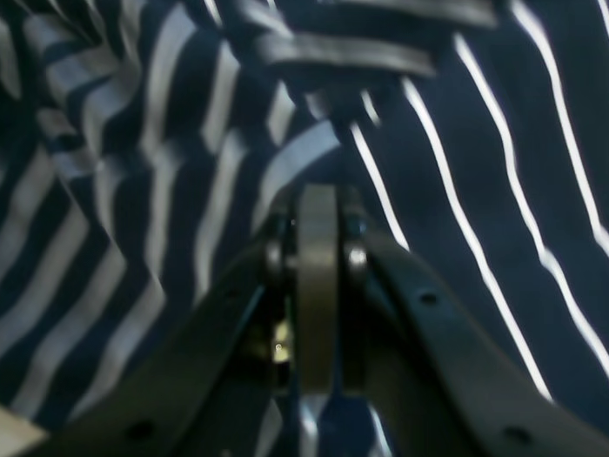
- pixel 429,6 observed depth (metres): 0.219
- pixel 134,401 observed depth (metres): 0.061
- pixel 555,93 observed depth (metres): 0.200
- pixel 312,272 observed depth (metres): 0.094
